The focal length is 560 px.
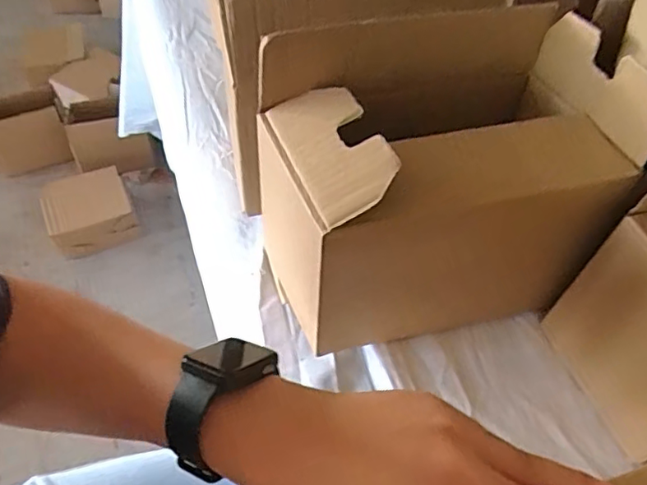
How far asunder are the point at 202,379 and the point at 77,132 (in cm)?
125.9

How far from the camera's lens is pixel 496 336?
50.5 centimetres

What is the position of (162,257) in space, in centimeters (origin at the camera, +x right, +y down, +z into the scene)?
(-38.2, 3.6, 133.3)

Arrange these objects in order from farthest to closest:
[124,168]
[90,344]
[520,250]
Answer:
[124,168] > [520,250] > [90,344]

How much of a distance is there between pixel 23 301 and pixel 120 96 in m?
1.07

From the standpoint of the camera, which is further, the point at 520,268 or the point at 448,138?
the point at 520,268

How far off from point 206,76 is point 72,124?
754 millimetres

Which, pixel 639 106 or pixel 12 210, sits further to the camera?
pixel 12 210

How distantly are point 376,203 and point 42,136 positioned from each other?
4.156 ft

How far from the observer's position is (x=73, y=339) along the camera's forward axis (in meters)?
0.29

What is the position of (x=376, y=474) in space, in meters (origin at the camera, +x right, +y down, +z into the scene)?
(0.022, 0.097, 0.235)

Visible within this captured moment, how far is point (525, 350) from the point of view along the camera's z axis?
50.1 cm

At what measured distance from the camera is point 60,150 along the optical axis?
4.621 feet

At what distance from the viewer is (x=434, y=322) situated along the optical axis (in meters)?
0.49

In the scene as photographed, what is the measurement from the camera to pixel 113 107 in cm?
133.0

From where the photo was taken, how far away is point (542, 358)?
1.634 feet

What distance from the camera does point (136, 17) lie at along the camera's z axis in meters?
1.19

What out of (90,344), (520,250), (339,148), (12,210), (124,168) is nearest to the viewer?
(90,344)

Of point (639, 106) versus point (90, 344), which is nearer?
point (90, 344)

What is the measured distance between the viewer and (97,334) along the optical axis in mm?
296

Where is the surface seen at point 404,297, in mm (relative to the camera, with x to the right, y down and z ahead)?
(65, 44, 451)

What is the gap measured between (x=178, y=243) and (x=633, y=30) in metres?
1.10

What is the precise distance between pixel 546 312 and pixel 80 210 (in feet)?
3.57
